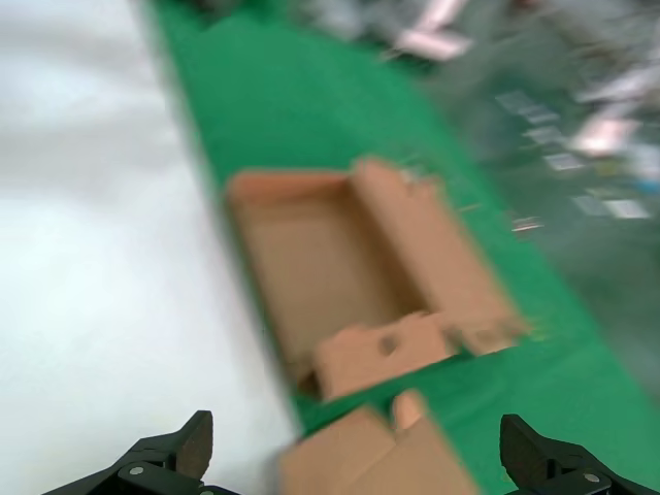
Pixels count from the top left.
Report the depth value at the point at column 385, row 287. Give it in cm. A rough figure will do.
Somewhere near 54 centimeters.
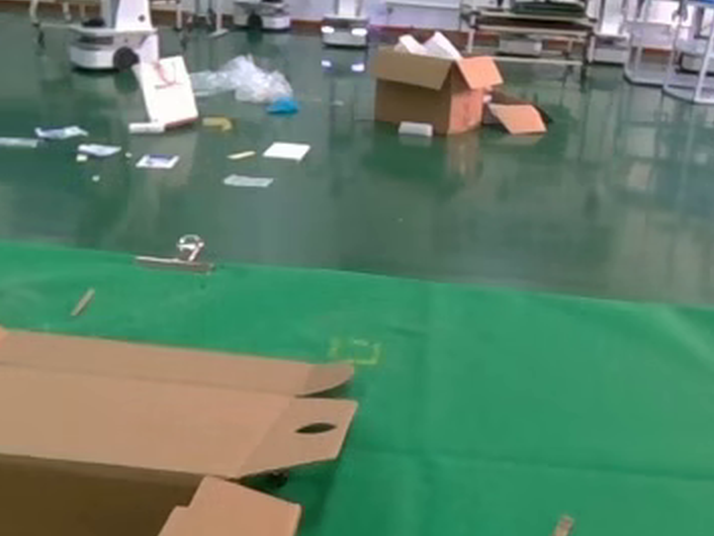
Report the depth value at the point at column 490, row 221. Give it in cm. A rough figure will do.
Somewhere near 315 centimeters.
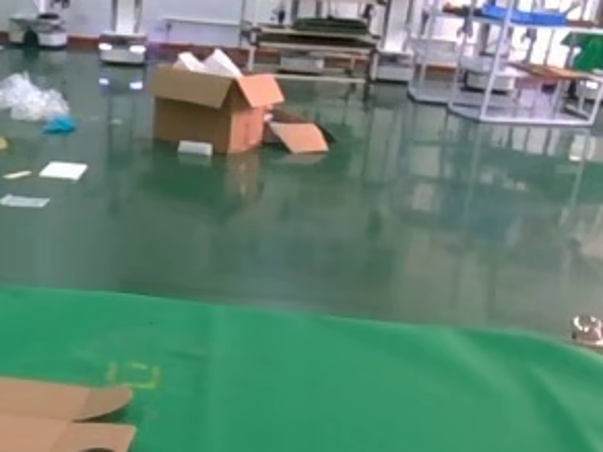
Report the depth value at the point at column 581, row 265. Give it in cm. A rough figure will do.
Somewhere near 332 centimeters.
